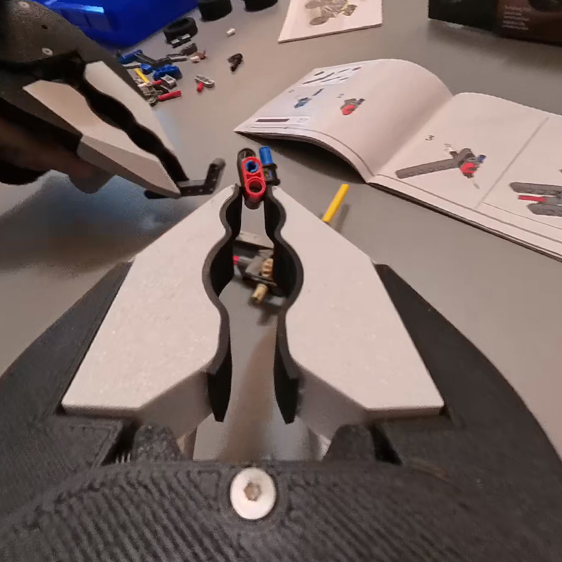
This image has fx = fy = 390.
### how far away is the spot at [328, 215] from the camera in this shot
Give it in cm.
20.6

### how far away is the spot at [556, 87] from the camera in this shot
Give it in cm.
25.2

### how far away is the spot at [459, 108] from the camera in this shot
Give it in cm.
25.4

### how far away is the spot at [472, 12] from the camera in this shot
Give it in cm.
30.0

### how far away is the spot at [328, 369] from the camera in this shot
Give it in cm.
7.4

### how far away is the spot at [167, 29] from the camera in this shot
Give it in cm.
43.1

